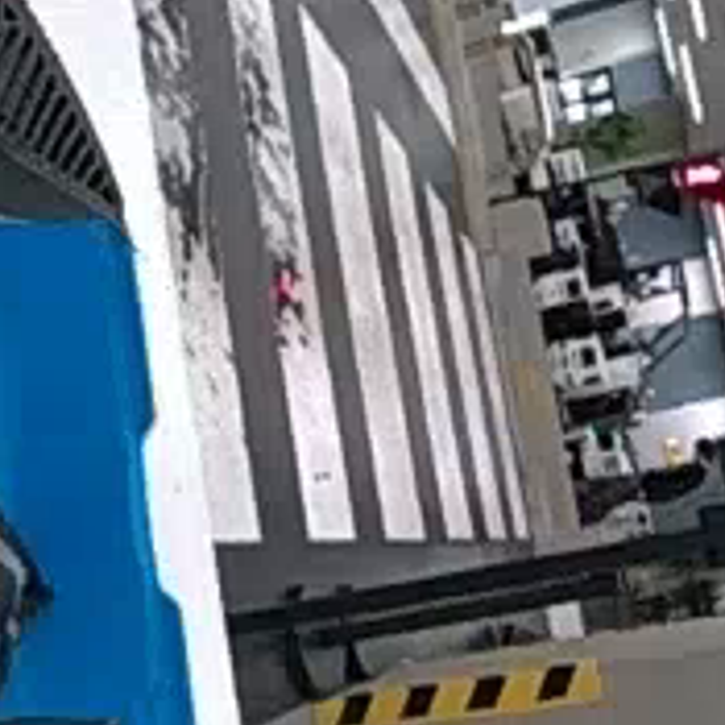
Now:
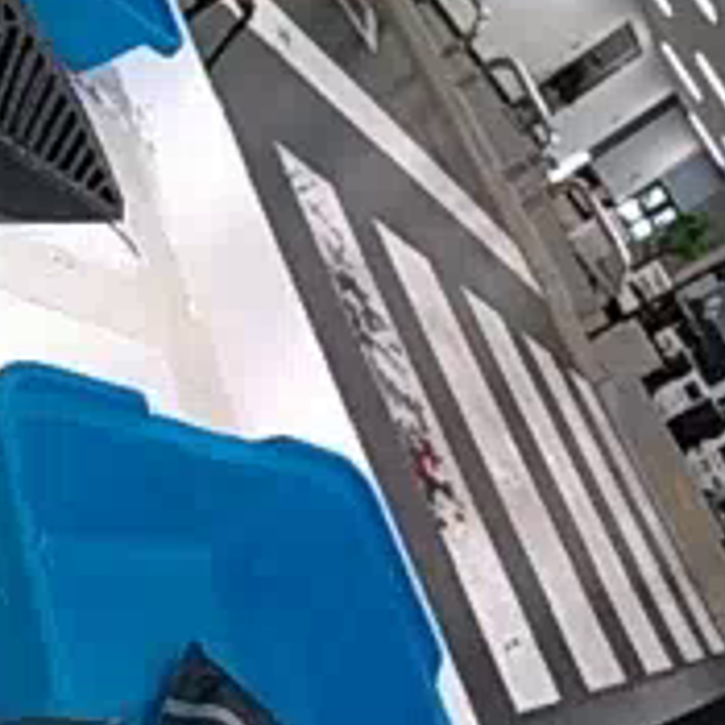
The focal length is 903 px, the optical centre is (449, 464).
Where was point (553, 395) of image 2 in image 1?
[435, 251]
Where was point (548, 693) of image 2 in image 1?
[345, 530]
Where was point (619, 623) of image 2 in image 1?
[435, 484]
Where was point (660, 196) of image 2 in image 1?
[604, 85]
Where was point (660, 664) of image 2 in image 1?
[463, 533]
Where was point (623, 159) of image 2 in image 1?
[580, 34]
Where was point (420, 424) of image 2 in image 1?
[289, 235]
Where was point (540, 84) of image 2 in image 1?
out of view
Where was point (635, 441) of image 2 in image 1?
[504, 319]
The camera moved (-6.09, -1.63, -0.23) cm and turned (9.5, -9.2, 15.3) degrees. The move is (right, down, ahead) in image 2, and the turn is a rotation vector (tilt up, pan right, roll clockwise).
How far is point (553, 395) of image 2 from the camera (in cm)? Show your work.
Match in image 1: (435, 251)
Lens distortion: small
Corrected for the turn = (435, 251) rotated by (-9.5, 9.2, -15.3) degrees = (543, 394)
Shift in x = 543 - 553 = -10 px
Pixels from centre = 543 - 449 = 94 px
Depth = (focal length · move right - pixels from centre · move ahead) / shift = (903 · (-6.09) - 94 · (-0.23)) / (-10) = (-5499.27 - (-21.62)) / (-10) = -5477.65 / (-10) = 547.8 cm
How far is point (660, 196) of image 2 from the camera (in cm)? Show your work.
Match in image 1: (604, 85)
Lens distortion: small
Corrected for the turn = (604, 85) rotated by (-9.5, 9.2, -15.3) degrees = (658, 196)
Shift in x = 658 - 660 = -2 px, too small to triangulate
Estimated depth ≈ 885.7 cm
